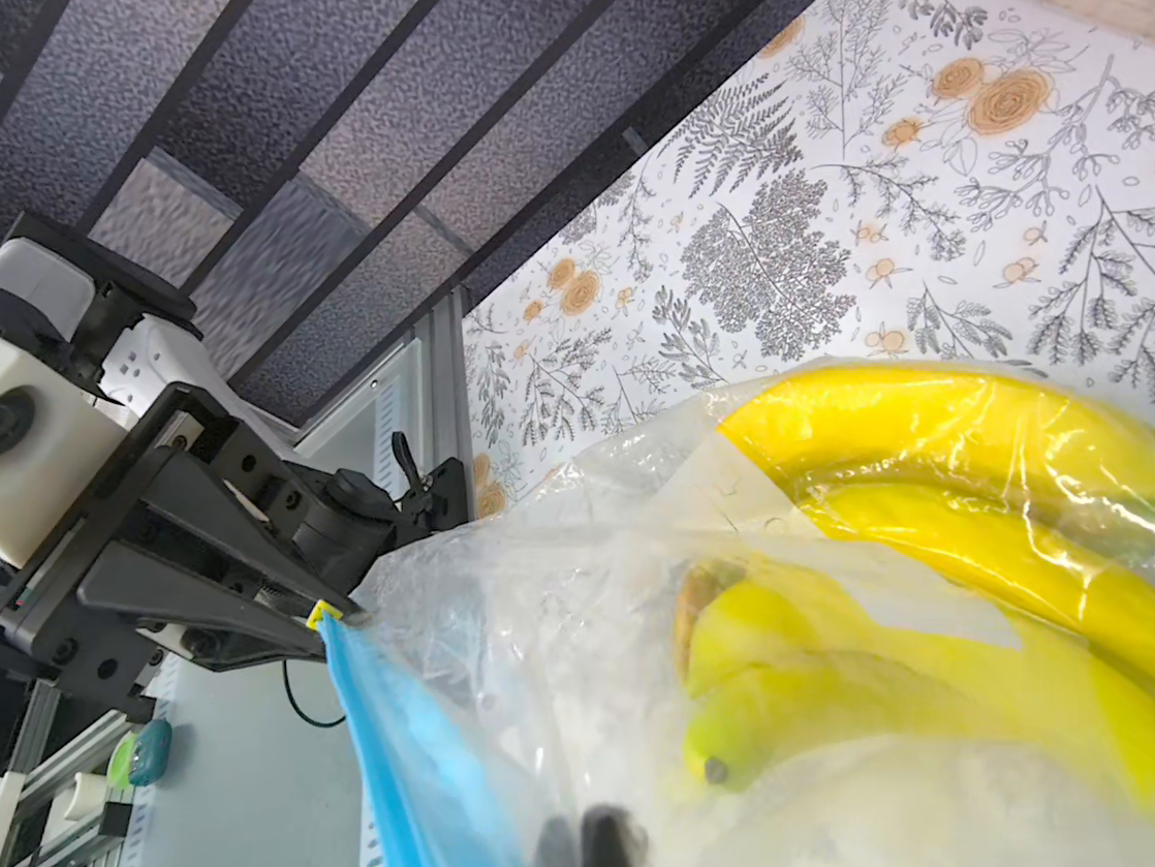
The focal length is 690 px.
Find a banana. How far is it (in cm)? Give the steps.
Position in the image: (968, 537)
Opposite edges: (1021, 610), (1056, 534)
Span in the image = sqrt((1056 - 1021)^2 + (610 - 534)^2) = 84 px
True span: about 2.6 cm
Depth = focal length * true span / span in the image = 690 * 2.6 / 84 = 21.4 cm
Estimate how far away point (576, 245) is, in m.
0.597
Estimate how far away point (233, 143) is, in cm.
57.6
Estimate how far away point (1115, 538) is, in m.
0.213
